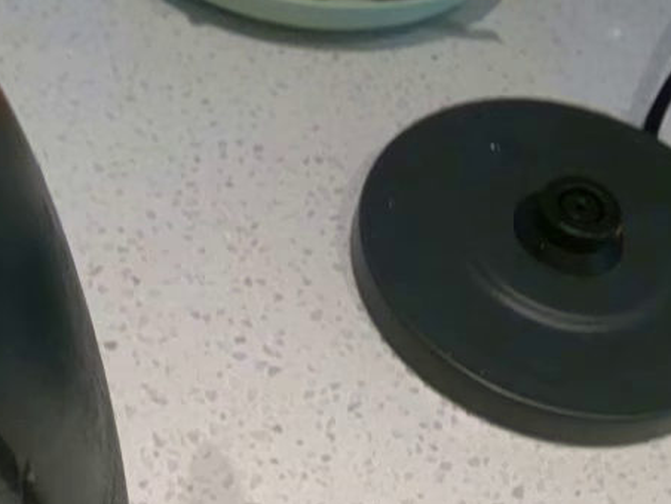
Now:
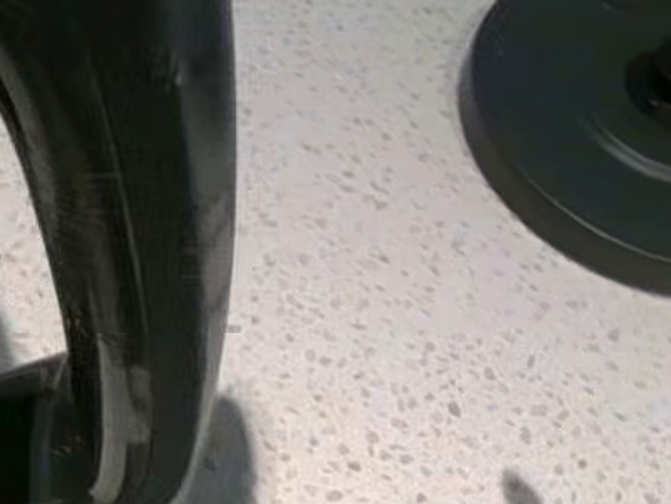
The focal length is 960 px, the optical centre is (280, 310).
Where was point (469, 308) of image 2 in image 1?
[367, 475]
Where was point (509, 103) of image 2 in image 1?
[399, 256]
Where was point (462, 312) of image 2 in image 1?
[360, 480]
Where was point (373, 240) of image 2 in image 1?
[266, 409]
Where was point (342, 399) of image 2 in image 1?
out of view
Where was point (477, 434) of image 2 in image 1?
out of view
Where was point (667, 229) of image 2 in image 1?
[563, 378]
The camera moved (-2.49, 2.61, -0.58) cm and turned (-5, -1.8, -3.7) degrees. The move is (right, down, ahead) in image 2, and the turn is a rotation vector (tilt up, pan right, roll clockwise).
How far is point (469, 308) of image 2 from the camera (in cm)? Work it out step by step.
Same point in image 1: (367, 475)
Lens distortion: small
Corrected for the turn = (367, 475) rotated by (5, 1.8, 3.7) degrees = (388, 396)
Shift in y = 396 − 308 = 88 px
Pixels from centre = 396 − 310 = 86 px
Depth = (focal length × move down − pixels from centre × move ahead) ÷ shift = (960 × 2.61 − 86 × (-0.58)) ÷ 88 = (2505.6 − (-49.88)) ÷ 88 = 2555.48 ÷ 88 = 29.0 cm
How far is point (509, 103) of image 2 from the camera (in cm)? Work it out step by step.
Same point in image 1: (399, 256)
Lens distortion: small
Corrected for the turn = (399, 256) rotated by (5, 1.8, 3.7) degrees = (437, 180)
Shift in y = 180 − 103 = 77 px
Pixels from centre = 180 − 310 = -130 px
Depth = (focal length × move down − pixels from centre × move ahead) ÷ shift = (960 × 2.61 − (-130) × (-0.58)) ÷ 77 = (2505.6 − 75.4) ÷ 77 = 2430.2 ÷ 77 = 31.6 cm
